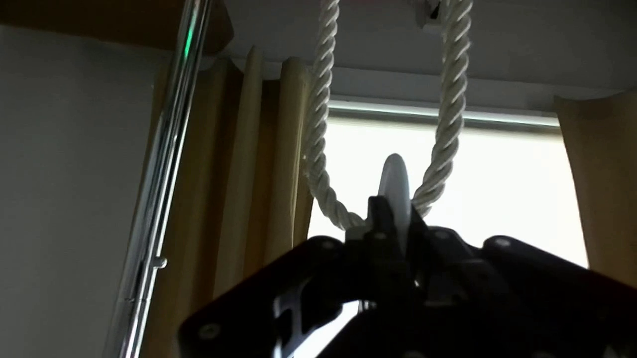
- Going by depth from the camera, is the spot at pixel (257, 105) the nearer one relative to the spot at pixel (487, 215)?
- yes
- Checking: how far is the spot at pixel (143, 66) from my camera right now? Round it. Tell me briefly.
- About 1.4 metres.
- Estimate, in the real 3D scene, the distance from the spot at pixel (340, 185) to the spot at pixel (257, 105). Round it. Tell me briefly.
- Roughly 0.4 metres in a straight line.
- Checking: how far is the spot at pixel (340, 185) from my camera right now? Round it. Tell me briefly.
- The depth is 1.3 metres.
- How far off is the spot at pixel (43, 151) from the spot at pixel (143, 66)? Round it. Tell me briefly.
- My estimate is 0.5 metres.
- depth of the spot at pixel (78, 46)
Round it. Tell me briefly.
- 1.4 metres, roughly.
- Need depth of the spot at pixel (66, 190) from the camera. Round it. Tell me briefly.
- 1.3 metres.
